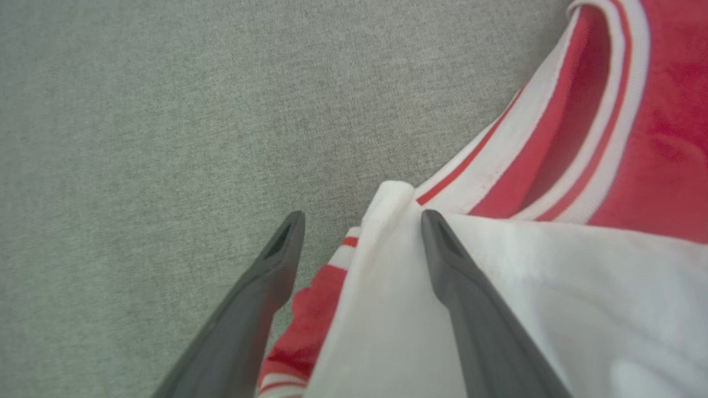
Need the closer of pixel (200,1) and pixel (149,312) to the camera. Tell me briefly.
Answer: Closer: pixel (149,312)
What's the camera's distance to pixel (275,75)? Tell me briefly.
Answer: Depth: 0.134 m.
How far is pixel (471,84) from pixel (382,134)? Answer in a sentence.
Answer: My estimate is 0.046 m.
How far away from the viewer does pixel (471,84) sit? Tell me briefly.
Answer: Estimated at 0.126 m.
What's the camera's distance to pixel (382,134)? Answer in a sentence.
Answer: That's 0.125 m.
What's the distance from my viewpoint to pixel (356,86)? Answer in a sentence.
Answer: The camera is 0.130 m from pixel (356,86).
